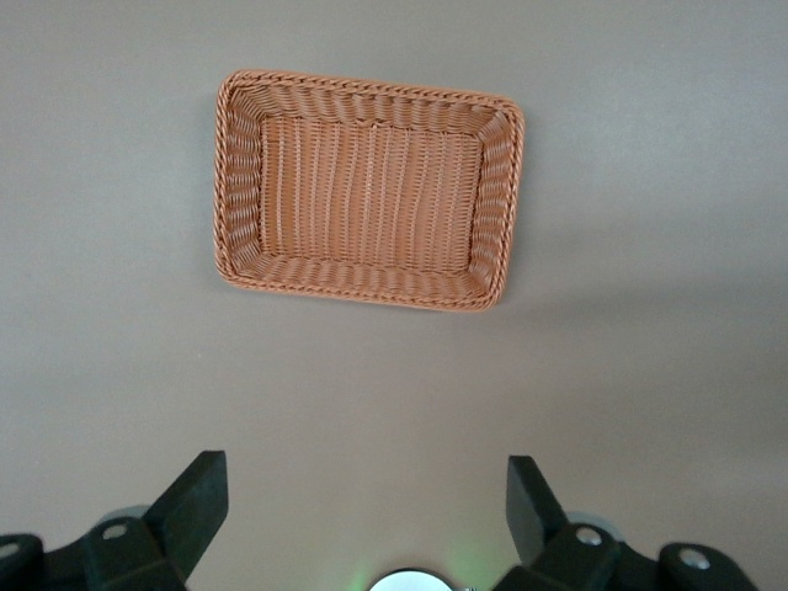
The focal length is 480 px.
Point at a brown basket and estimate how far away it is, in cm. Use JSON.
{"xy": [365, 190], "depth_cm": 60.0}
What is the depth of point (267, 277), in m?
0.580
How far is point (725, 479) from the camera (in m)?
0.680
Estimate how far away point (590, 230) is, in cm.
61.2
